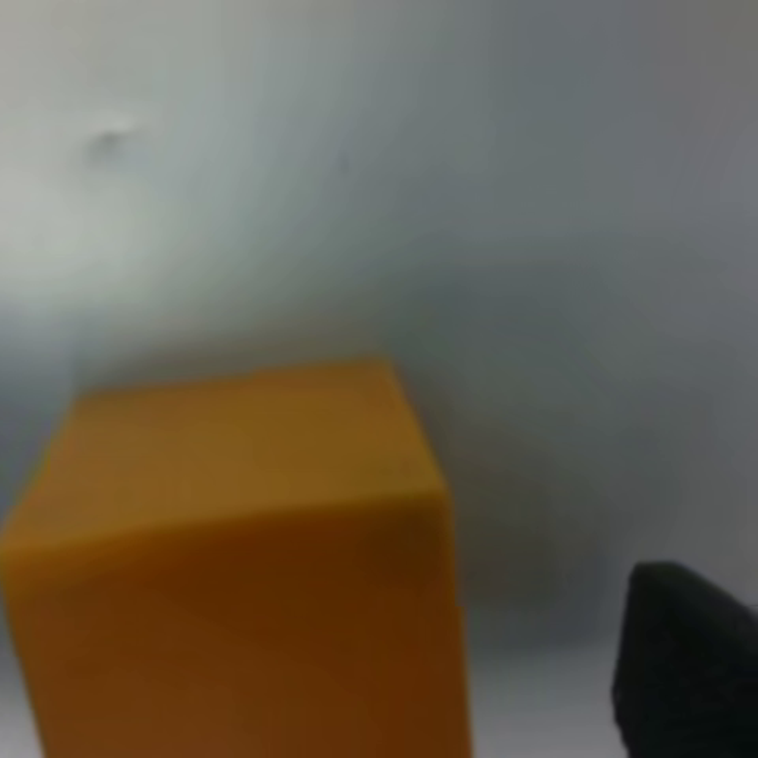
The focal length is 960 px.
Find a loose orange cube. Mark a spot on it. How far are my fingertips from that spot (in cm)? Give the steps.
Where the fingertips would meet: pixel (275, 619), depth ~ 12.0 cm
Loose orange cube: pixel (239, 553), depth ~ 8.8 cm
Ahead = object depth - fingertip depth = 8.8 - 12.0 = -3.2 cm
Right of the fingertips ~ -0.4 cm
Down from the fingertips ~ -1.4 cm
Distance = sqrt(ahead**2 + right**2 + down**2) = sqrt((-3.2)**2 + (-0.4)**2 + (-1.4)**2) = 3.5 cm
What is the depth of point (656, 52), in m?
0.107
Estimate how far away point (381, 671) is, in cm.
9.2
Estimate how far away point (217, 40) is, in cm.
10.5
